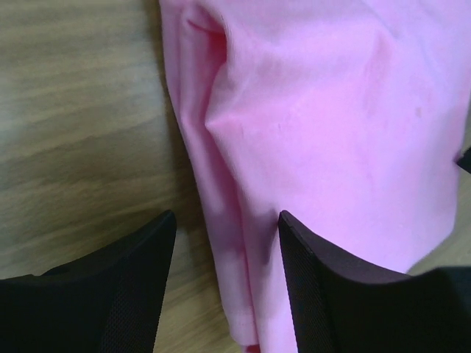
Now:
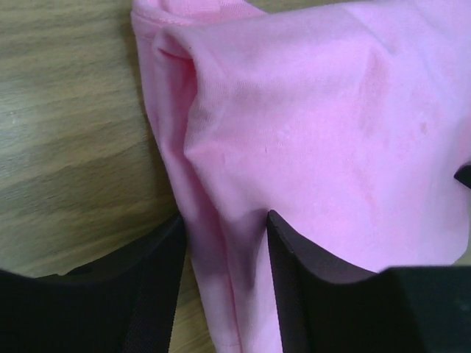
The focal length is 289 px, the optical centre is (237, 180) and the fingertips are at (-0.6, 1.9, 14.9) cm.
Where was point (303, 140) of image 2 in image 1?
[312, 118]
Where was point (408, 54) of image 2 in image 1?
[408, 39]
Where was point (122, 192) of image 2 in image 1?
[141, 164]
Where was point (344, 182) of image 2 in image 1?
[347, 160]
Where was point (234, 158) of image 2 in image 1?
[251, 132]
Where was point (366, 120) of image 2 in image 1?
[369, 102]
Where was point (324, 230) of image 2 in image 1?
[330, 207]
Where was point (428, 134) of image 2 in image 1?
[423, 118]
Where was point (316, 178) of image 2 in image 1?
[321, 155]
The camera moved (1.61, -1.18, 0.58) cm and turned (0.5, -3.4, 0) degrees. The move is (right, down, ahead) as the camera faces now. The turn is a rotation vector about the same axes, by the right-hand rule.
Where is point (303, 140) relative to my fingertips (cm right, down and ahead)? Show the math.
Match in image 1: (312, 118)
Lens distortion: small
Corrected for the turn = (312, 118) rotated by (-0.5, 3.4, 0) degrees = (330, 120)
Parallax in x = 330 - 303 = 27 px
Pixels from centre = 330 - 237 = 93 px
Depth = (focal length * move right - pixels from centre * move ahead) / parallax = (289 * 1.61 - 93 * 0.58) / 27 = (465.29 - 53.94) / 27 = 411.35 / 27 = 15.2 cm
Right of the camera = (x - centre x) * depth / focal length = (303 - 237) * 15.2 / 289 = 3.5 cm
Down from the camera = (y - centre y) * depth / focal length = (140 - 180) * 15.2 / 289 = -2.1 cm
From the fingertips = (right, down, depth) - fingertips = (3.5, -2.1, 15.2) - (-0.6, 1.9, 14.9) = (4.1, -4.0, 0.3) cm
Between the fingers? no
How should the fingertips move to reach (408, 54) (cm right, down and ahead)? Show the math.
Match in image 1: (408, 39)
Lens distortion: small
Corrected for the turn = (408, 39) rotated by (-0.5, 3.4, 0) degrees = (431, 37)
Parallax in x = 431 - 408 = 23 px
Pixels from centre = 431 - 237 = 194 px
Depth = (focal length * move right - pixels from centre * move ahead) / parallax = (289 * 1.61 - 194 * 0.58) / 23 = (465.29 - 112.52) / 23 = 352.77 / 23 = 15.3 cm
Right of the camera: about 9.2 cm
Down from the camera: about -6.8 cm
From the fingertips = (right, down, depth) - fingertips = (9.2, -6.8, 15.3) - (-0.6, 1.9, 14.9) = (9.8, -8.7, 0.4) cm
Between the fingers? no
